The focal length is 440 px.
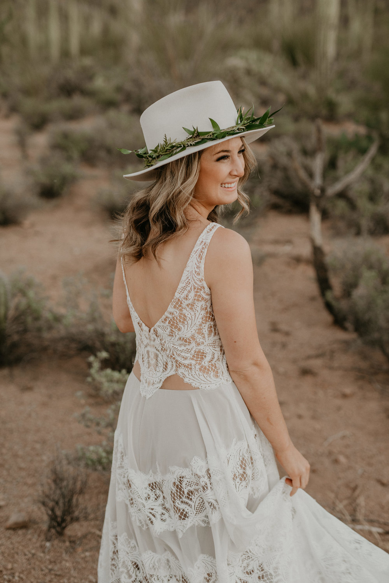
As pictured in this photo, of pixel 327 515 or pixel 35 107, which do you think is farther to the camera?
pixel 35 107

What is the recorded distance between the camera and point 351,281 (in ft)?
15.5

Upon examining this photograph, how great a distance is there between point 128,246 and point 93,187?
684 cm

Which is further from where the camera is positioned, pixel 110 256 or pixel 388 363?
pixel 110 256

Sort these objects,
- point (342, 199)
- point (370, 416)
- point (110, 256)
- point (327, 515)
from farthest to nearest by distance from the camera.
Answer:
point (342, 199)
point (110, 256)
point (370, 416)
point (327, 515)

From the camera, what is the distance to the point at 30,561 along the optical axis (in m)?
2.19

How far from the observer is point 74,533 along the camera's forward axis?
2.38 metres

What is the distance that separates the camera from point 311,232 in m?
4.53

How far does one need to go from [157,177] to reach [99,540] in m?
1.95

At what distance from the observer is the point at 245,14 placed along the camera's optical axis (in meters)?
8.27

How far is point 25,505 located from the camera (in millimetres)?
2555

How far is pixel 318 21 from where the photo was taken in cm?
507

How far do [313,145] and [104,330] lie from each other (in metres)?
6.15

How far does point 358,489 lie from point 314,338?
1850 mm

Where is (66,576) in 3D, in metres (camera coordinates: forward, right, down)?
(2.14, -0.62, 1.39)

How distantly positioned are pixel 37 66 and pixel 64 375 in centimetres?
1249

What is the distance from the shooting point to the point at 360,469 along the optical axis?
2963 millimetres

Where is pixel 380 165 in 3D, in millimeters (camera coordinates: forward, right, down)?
(7461, 3164, -2139)

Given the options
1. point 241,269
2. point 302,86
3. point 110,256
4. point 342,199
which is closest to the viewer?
point 241,269

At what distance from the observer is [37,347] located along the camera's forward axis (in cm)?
396

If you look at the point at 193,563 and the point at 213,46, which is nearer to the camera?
the point at 193,563

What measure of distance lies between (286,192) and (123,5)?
4.23 metres

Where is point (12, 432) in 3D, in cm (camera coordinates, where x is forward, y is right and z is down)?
(312, -129, 101)
